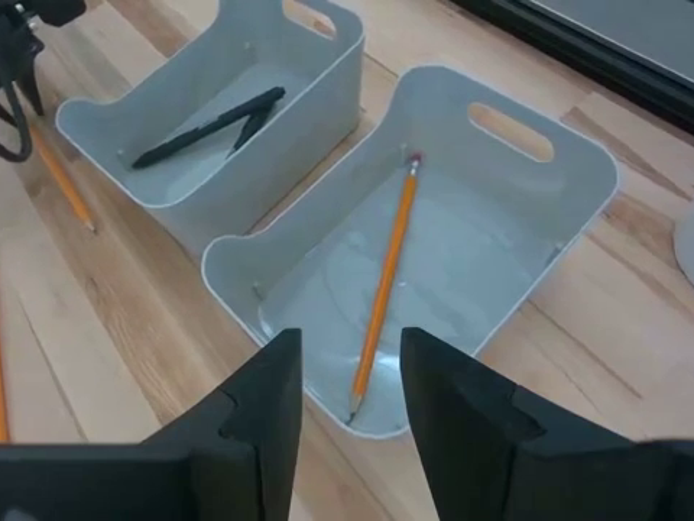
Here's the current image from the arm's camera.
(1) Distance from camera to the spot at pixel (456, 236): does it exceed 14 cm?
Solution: Yes
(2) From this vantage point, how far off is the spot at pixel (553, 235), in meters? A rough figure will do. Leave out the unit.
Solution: 0.31
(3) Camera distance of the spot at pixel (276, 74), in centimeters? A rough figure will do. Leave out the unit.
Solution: 41
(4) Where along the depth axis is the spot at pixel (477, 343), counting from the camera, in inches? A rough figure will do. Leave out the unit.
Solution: 11
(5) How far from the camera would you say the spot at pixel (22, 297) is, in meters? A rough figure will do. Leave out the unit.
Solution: 0.34
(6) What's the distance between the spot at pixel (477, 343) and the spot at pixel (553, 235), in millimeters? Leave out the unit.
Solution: 85
